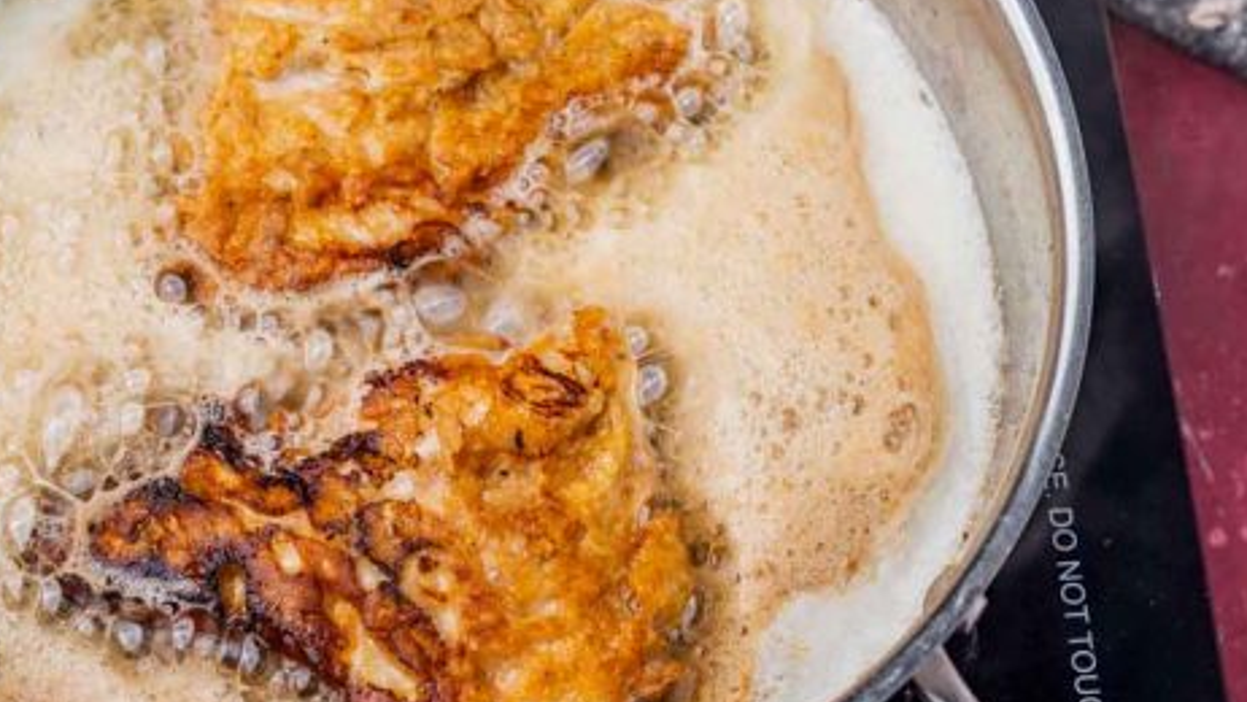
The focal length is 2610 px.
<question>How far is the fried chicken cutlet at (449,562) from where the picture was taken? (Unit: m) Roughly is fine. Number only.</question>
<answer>0.60</answer>
